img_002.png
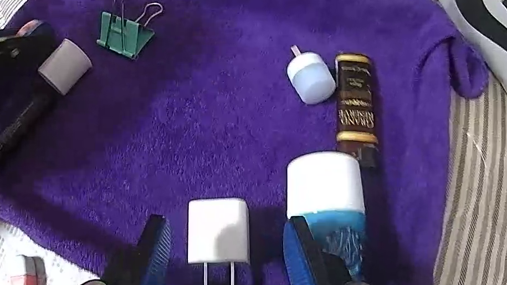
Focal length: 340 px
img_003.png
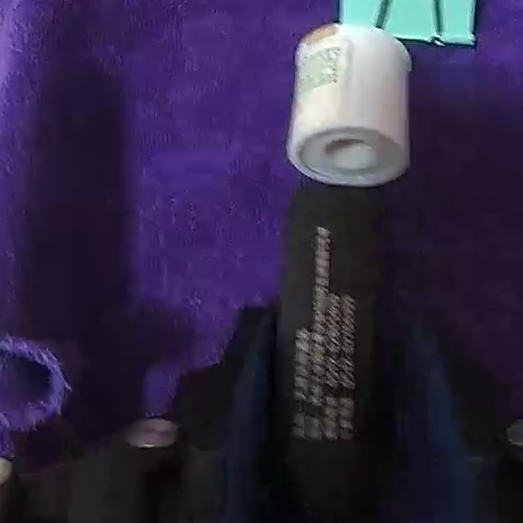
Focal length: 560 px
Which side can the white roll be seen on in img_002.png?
left
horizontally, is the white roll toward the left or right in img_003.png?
right
